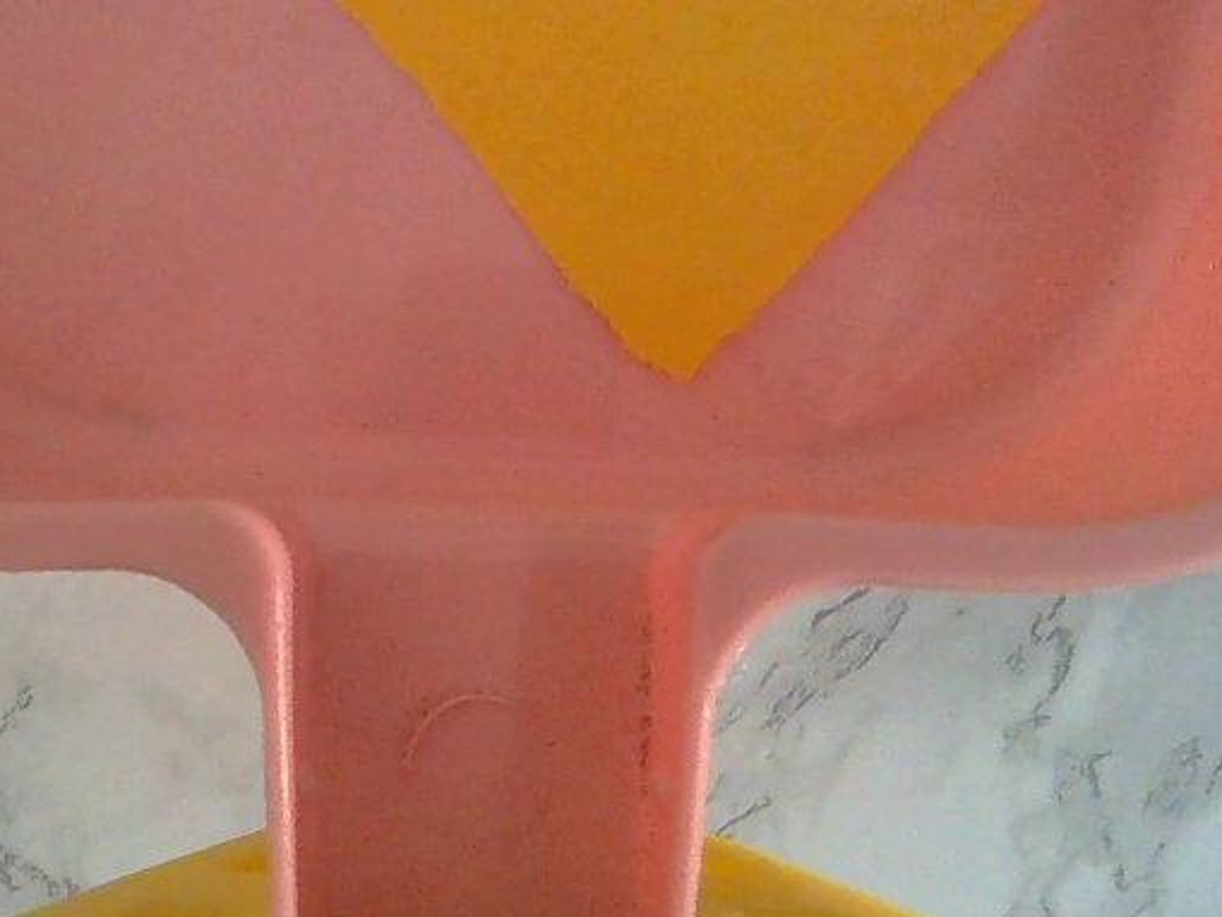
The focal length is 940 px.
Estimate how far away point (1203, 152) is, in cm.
8.0
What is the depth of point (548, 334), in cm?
9.2
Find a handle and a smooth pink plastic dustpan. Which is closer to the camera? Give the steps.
Handle: at (488, 769), depth ≈ 5.8 cm
Smooth pink plastic dustpan: at (87, 286), depth ≈ 8.8 cm
Compare the depths: 5.8 < 8.8
Closer to the camera: handle
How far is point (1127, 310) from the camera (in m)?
0.082
